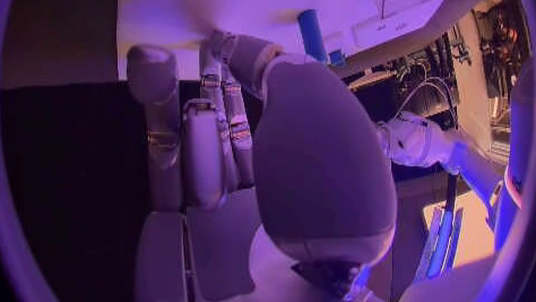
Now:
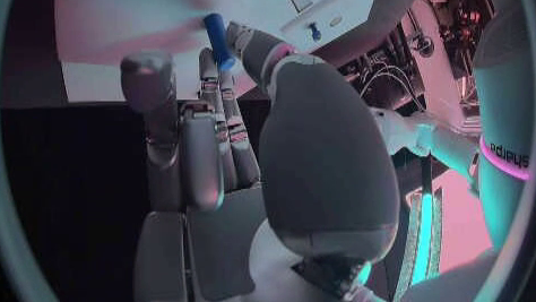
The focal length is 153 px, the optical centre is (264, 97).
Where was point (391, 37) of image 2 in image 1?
[437, 43]
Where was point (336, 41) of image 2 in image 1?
[391, 41]
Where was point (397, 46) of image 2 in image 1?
[441, 54]
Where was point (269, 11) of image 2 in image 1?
[351, 11]
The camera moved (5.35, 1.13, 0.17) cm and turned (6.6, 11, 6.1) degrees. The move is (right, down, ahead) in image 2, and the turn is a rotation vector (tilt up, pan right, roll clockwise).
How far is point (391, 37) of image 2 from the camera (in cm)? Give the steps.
Same point in image 1: (437, 43)
Lens distortion: too large to triangulate
Depth ≈ 52.9 cm
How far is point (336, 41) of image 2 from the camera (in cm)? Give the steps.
Same point in image 1: (391, 41)
Lens distortion: too large to triangulate
Depth ≈ 33.2 cm
